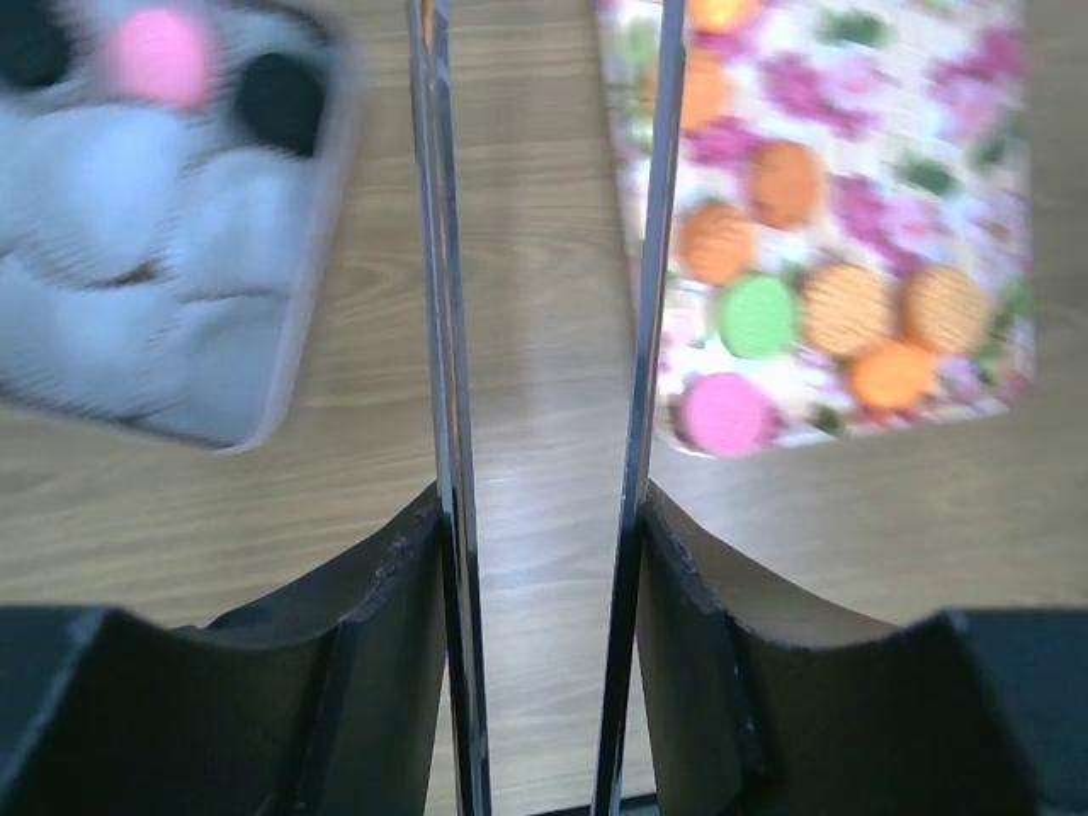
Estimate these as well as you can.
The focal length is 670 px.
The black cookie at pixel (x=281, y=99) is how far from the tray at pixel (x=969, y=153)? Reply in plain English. I get 35.1 centimeters.
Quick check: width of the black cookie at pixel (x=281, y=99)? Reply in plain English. Looks like 3.6 centimeters.
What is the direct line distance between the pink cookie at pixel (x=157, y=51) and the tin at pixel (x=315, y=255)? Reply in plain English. 10.2 centimeters or so.
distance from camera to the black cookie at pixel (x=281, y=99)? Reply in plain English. The depth is 29.0 centimeters.
